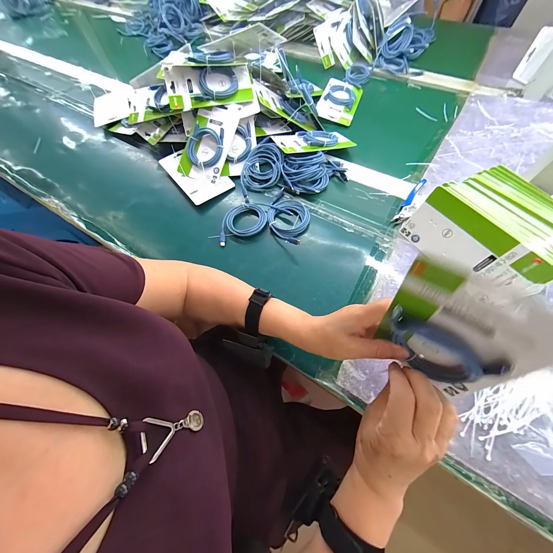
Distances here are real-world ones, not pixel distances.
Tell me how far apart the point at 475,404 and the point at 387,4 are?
1301mm

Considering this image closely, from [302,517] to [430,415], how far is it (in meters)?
0.198

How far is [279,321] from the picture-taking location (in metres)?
0.306

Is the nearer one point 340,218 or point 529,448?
point 529,448

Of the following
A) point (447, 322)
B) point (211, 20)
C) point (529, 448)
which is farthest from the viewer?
point (211, 20)

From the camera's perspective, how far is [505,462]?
0.288 meters

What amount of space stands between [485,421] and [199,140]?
0.699 meters

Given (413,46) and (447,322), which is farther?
(413,46)

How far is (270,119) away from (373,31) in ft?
1.625

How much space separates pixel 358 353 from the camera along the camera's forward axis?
0.257 m

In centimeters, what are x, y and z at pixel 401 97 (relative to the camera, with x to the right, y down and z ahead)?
(35.4, -50.9, 66.9)

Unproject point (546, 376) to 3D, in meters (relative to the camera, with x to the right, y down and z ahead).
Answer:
(0.370, 0.136, 0.323)

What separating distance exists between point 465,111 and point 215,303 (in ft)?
2.588

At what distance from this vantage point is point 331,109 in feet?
2.085

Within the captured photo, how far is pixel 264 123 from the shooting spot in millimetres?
574

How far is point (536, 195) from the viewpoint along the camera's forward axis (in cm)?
34.9

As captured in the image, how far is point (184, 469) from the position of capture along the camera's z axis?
0.197 m

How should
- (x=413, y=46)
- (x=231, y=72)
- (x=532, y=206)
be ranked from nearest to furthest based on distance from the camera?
(x=532, y=206) < (x=231, y=72) < (x=413, y=46)

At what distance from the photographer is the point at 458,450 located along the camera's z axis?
0.299 meters

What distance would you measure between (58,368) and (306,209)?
1.409 ft

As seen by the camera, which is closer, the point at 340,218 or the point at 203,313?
the point at 203,313

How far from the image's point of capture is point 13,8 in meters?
1.088

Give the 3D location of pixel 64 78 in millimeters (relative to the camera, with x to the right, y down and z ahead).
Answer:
(-724, -679, 807)
